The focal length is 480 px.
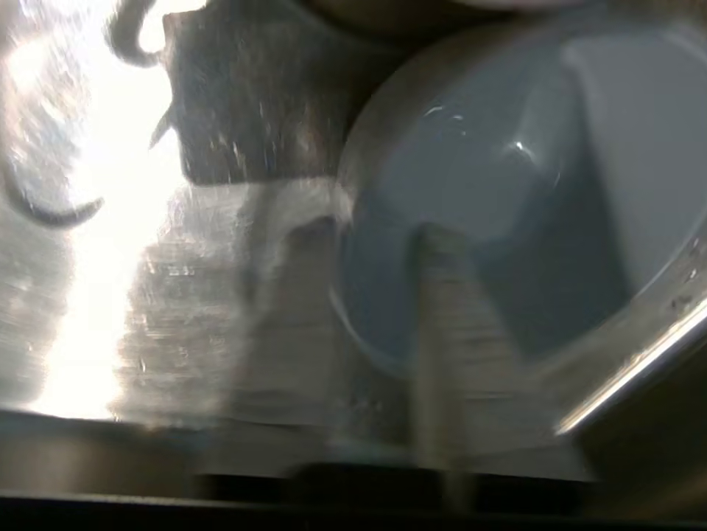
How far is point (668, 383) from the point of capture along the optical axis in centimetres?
26.5

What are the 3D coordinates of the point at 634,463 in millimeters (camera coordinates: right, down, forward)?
(158, 112, 274)

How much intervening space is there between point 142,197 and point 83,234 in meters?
0.03

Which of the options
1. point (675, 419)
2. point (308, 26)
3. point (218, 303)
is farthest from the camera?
point (675, 419)

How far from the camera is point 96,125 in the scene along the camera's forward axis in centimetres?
14.1

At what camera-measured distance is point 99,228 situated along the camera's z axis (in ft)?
0.53

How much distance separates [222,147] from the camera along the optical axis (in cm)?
15.4

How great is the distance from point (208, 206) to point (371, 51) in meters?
0.07

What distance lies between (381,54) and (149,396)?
0.17m

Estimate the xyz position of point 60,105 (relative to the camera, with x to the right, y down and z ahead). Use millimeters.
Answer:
(-87, -48, 135)

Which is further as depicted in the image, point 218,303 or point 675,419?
point 675,419

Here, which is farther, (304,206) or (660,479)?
(660,479)

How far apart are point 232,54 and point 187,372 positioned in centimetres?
13.6

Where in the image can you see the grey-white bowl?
(515, 169)

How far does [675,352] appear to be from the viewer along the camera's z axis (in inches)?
10.39

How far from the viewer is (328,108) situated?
152 millimetres

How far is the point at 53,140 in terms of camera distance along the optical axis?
0.463ft

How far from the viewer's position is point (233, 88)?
0.14m
